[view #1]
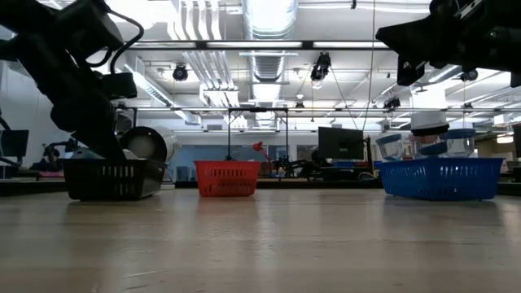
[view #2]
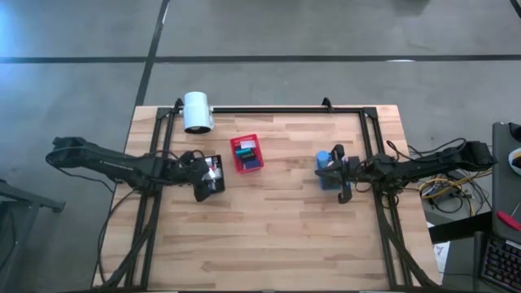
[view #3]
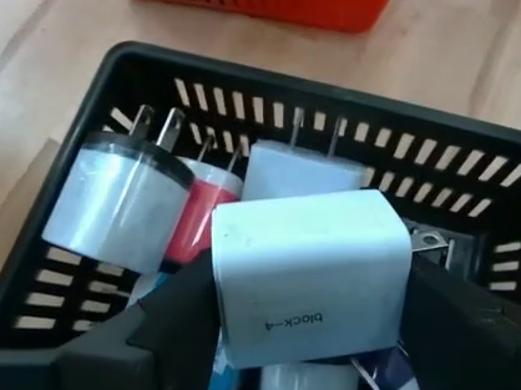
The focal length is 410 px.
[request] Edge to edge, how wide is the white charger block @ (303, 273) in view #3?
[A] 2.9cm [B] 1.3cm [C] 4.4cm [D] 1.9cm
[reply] C
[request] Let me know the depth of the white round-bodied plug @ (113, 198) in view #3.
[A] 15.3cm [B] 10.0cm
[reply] B
